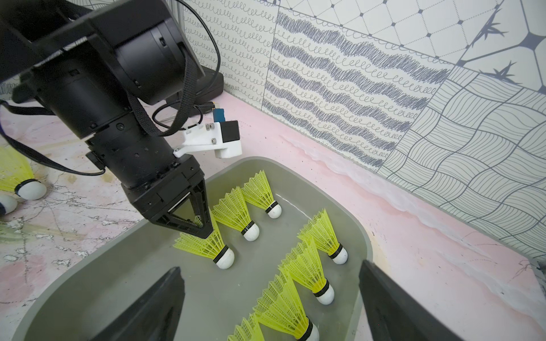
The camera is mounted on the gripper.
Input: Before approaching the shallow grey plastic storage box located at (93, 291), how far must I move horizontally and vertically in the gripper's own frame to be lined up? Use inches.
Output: 7.8 in to the left, 4.8 in down
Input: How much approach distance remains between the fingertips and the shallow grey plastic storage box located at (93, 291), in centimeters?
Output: 6.7 cm
